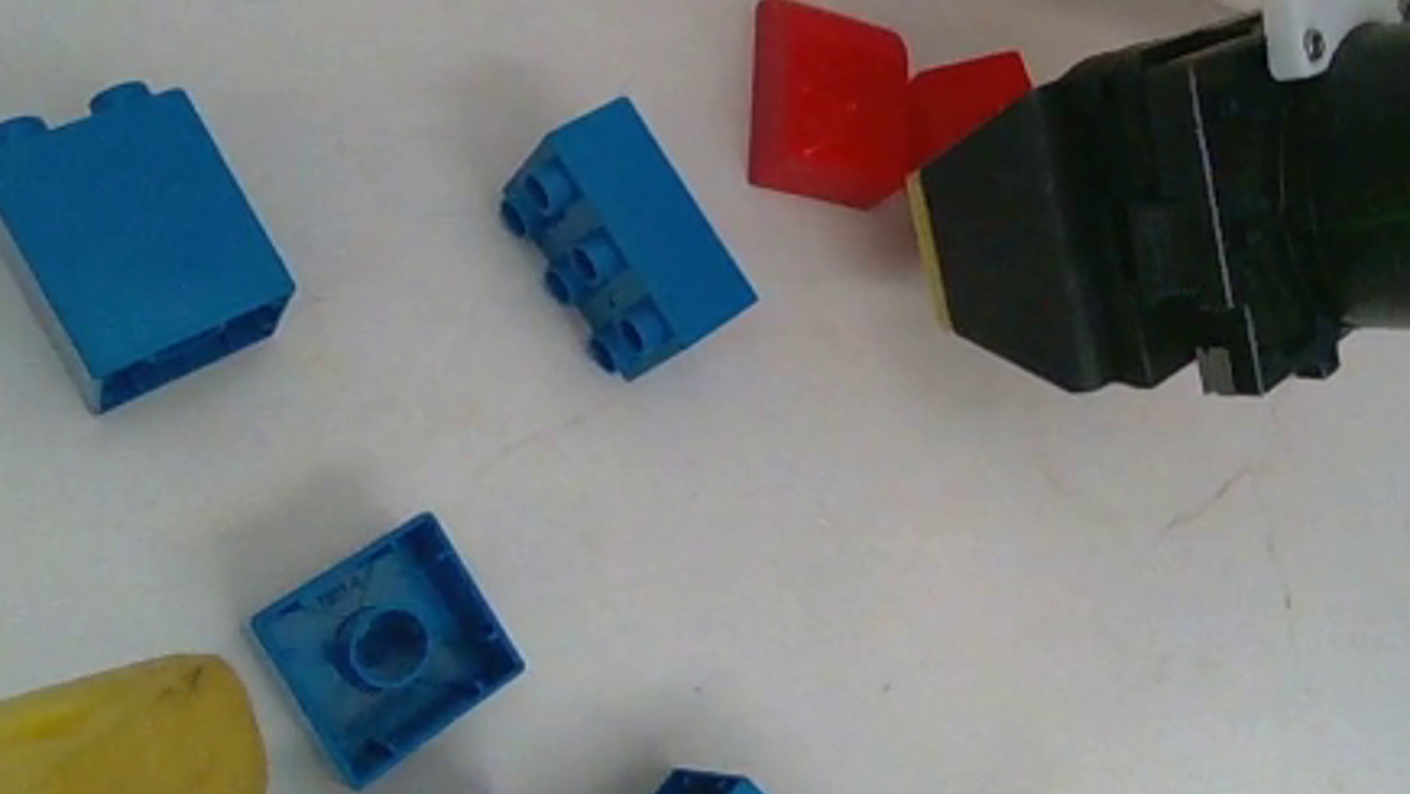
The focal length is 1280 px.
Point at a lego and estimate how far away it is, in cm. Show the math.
Pixel: (390, 643)
Endpoints: (338, 567), (437, 730)
Apparent span = sqrt((437 - 338)^2 + (730 - 567)^2) = 191 px
Real span ≈ 3.1 cm
Depth = focal length * real span / apparent span = 1280 * 3.1 / 191 = 20.8 cm
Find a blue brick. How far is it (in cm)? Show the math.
Pixel: (633, 254)
Endpoints: (552, 137), (685, 344)
Apparent span = sqrt((685 - 552)^2 + (344 - 137)^2) = 246 px
Real span ≈ 4.6 cm
Depth = focal length * real span / apparent span = 1280 * 4.6 / 246 = 23.9 cm
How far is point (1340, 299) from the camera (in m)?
0.224
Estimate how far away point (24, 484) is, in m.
0.204
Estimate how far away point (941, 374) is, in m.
0.302
